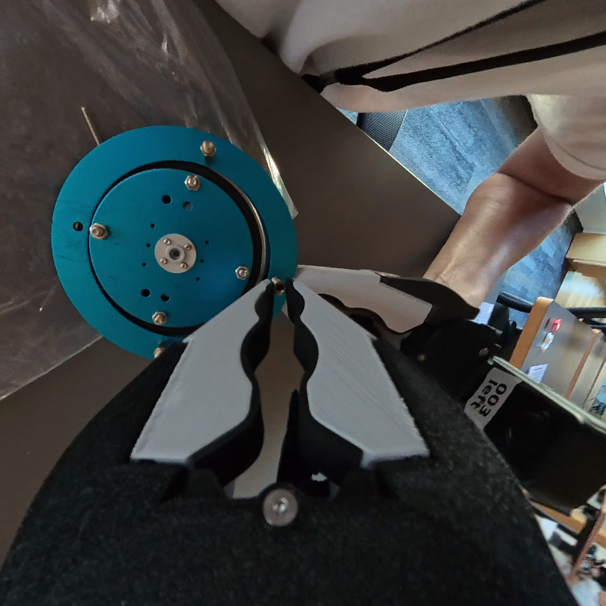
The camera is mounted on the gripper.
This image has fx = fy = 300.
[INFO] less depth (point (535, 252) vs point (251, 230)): Point (251, 230)
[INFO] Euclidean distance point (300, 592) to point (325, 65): 26 centimetres
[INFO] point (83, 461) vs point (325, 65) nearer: Point (83, 461)
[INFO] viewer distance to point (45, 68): 13 centimetres
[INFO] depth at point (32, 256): 14 centimetres
